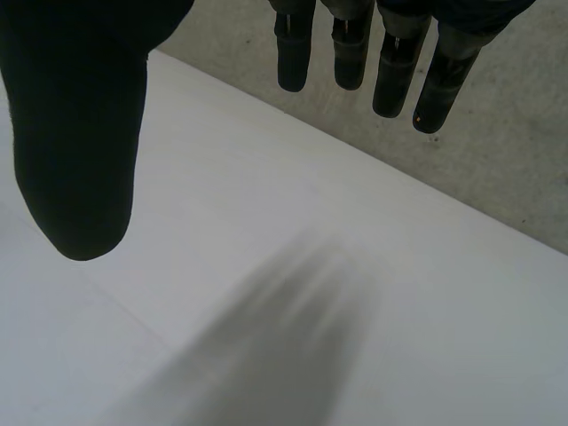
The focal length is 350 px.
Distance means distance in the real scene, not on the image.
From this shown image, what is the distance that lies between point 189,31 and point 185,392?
0.790 metres

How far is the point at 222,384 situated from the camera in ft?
0.690

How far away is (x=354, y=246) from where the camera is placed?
37.4 cm

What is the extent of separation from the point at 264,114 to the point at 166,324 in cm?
51.5

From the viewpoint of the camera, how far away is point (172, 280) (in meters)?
0.258

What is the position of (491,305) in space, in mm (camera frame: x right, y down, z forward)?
(224, 102, 369)

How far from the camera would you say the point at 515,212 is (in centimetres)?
58.0

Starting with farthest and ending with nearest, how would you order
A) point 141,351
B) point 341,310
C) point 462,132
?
1. point 462,132
2. point 341,310
3. point 141,351

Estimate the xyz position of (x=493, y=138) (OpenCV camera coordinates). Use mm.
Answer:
(343, -117, 561)

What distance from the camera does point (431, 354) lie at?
0.928ft

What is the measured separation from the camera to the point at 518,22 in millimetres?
500

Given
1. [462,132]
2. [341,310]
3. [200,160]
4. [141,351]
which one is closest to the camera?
[141,351]

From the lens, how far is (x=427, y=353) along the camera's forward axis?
0.282 meters

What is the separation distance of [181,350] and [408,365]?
0.559ft

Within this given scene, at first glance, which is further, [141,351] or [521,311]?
[521,311]

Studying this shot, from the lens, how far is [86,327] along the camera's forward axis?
0.211 meters

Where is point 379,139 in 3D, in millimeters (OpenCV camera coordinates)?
(184, -132, 653)

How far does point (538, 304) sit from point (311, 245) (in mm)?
288

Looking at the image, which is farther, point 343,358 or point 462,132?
point 462,132

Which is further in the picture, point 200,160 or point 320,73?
point 320,73

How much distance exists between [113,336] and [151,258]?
0.228 feet

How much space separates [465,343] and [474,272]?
13.5cm

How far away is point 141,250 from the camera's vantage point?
0.895ft
